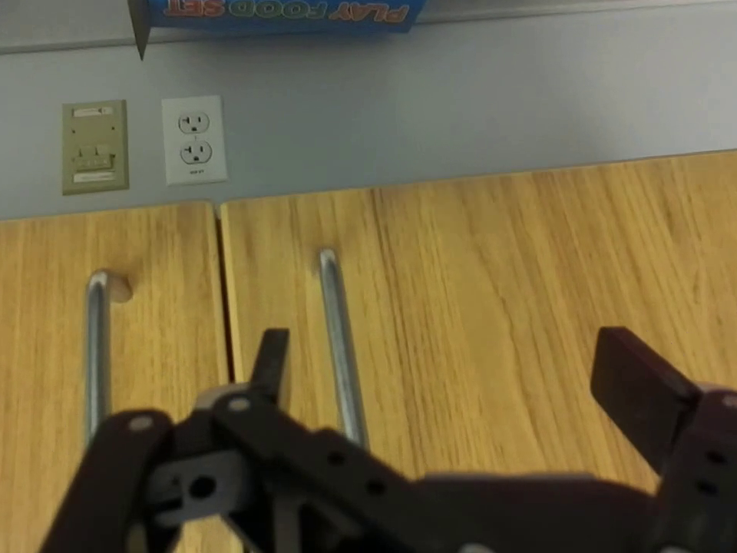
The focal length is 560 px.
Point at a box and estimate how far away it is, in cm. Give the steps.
Position in the image: (282, 23)
Endpoints: (133, 28), (410, 28)
Apparent size = 410 − 133 = 277 px
Actual size ≈ 30.0 cm
Distance = focal length × actual size ÷ apparent size = 560 × 30.0 ÷ 277 = 60.6 cm
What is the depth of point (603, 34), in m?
0.73
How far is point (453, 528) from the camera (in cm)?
7.4
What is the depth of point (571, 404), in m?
0.21
